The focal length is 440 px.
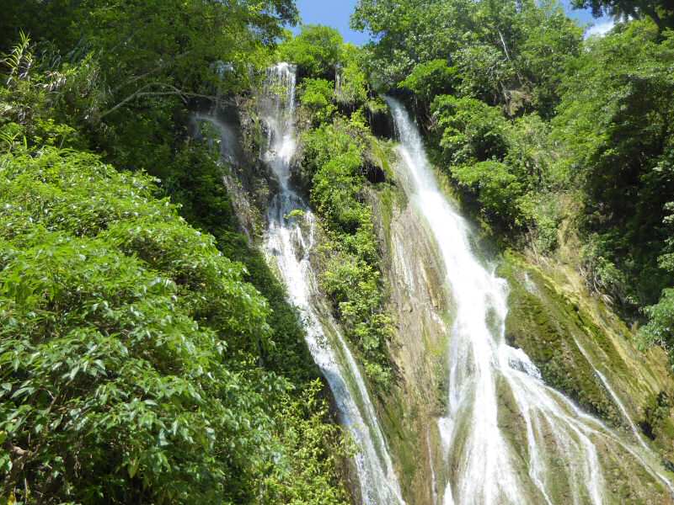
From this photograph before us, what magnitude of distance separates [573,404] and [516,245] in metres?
5.55

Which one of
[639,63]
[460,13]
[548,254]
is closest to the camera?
[639,63]

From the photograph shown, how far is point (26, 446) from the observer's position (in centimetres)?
286

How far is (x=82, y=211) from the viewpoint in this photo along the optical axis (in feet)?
13.9

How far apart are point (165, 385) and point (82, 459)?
0.83 m

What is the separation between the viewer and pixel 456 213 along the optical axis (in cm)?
1530

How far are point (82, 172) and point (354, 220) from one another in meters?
8.10

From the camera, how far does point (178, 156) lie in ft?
32.3

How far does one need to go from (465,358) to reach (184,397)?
819 centimetres

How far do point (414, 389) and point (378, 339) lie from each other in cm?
130

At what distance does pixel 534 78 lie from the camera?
19327 mm

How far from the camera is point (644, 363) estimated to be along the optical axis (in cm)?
1042

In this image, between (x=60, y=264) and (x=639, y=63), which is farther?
(x=639, y=63)

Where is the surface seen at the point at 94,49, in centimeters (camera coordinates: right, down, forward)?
(-431, -362, 774)

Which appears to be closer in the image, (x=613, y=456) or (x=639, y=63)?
(x=613, y=456)

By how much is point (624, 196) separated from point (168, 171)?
12.2 metres

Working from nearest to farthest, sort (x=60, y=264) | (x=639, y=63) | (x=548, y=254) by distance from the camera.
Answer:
(x=60, y=264) < (x=639, y=63) < (x=548, y=254)

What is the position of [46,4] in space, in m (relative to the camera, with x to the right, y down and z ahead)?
(-5.57, -4.76, 8.35)

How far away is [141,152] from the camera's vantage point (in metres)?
8.21

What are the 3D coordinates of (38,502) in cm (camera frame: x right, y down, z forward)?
(-180, 151, 263)

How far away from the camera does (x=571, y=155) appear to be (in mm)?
14025

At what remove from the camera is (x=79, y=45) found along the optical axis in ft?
25.3

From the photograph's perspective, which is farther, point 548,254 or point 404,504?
point 548,254
